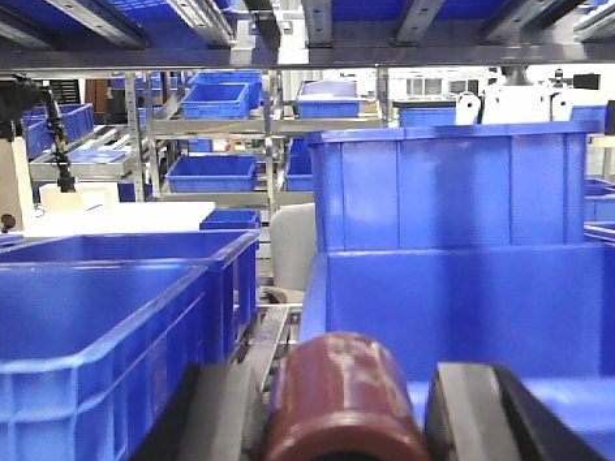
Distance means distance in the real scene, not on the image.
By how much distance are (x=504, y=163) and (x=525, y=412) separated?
2.125 ft

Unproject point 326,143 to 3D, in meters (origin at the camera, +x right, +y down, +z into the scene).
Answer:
(0.022, -0.098, 0.728)

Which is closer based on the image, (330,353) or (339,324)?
(330,353)

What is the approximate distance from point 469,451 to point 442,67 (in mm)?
1000

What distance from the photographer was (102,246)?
3.781 feet

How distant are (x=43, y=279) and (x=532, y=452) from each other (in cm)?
72.5

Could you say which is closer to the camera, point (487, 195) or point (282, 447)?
point (282, 447)

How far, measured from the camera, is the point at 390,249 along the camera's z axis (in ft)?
2.420

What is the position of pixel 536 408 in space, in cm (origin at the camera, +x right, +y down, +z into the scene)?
(3.5, 2.7, 9.7)

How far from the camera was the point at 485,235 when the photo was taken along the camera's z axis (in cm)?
72.3

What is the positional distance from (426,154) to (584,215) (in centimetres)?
20.7

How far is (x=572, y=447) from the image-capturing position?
0.283 ft

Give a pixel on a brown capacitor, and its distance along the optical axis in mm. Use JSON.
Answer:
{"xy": [344, 459], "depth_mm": 96}

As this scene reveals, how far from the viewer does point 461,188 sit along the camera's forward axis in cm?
71.8

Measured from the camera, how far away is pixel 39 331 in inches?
29.17

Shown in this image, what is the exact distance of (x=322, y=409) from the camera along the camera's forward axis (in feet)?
0.324

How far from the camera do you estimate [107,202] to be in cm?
219.7

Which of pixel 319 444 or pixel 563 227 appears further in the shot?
pixel 563 227
